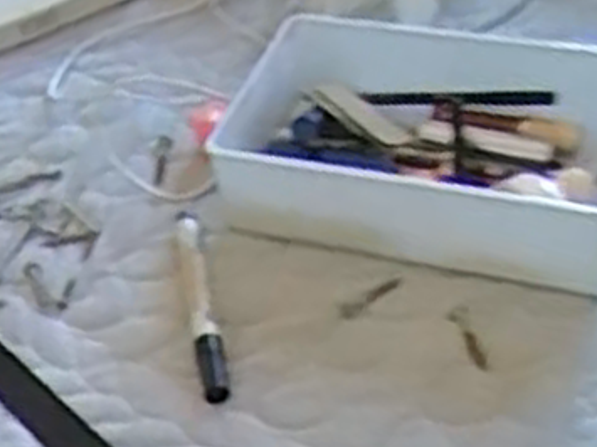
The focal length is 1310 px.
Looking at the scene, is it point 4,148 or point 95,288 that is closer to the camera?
point 95,288

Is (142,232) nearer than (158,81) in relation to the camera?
Yes

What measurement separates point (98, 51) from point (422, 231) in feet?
0.98

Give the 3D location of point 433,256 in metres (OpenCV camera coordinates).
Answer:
(0.071, 0.017, 0.700)

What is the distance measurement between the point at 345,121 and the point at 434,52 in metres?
0.07

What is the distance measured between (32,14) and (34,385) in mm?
340

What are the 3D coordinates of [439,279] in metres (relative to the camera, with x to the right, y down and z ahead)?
(0.075, 0.030, 0.708)

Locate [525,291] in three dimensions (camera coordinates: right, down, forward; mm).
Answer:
(118, 35, 691)

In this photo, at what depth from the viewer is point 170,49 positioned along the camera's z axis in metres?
0.88

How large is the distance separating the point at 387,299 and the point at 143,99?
0.785 feet

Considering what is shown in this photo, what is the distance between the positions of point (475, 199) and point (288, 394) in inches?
5.28

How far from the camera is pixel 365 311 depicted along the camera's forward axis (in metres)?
0.68

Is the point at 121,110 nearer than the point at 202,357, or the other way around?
the point at 202,357

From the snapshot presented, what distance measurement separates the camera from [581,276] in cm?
67.3

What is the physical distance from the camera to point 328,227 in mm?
721

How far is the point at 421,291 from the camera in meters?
0.70

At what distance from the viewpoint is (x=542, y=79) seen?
0.76m

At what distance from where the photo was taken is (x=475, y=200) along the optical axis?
2.164 ft

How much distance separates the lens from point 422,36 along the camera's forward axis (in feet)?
2.54

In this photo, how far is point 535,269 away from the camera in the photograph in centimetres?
67.4

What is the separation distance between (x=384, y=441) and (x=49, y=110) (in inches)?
13.80

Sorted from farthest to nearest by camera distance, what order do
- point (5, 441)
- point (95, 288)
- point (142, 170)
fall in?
point (142, 170)
point (95, 288)
point (5, 441)

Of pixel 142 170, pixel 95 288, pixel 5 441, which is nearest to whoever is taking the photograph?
pixel 5 441
